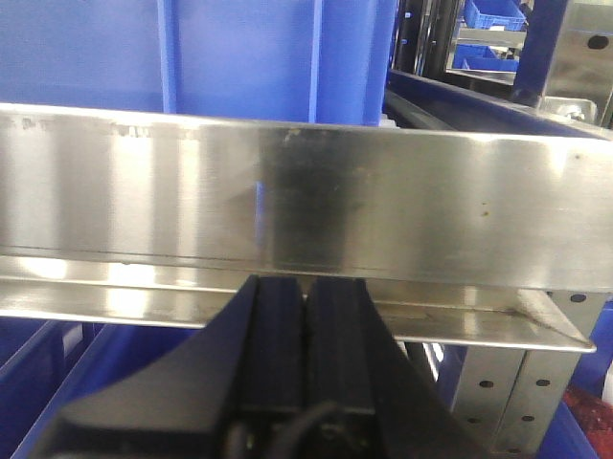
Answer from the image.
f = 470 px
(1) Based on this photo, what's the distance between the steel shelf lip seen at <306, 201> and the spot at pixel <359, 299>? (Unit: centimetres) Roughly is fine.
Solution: 10 centimeters
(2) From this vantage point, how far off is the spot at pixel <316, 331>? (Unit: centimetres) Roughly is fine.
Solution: 9 centimeters
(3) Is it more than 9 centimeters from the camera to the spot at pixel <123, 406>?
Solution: no
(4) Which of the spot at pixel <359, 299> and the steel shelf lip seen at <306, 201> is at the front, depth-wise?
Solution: the spot at pixel <359, 299>
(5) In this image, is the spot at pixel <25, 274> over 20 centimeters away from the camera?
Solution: yes
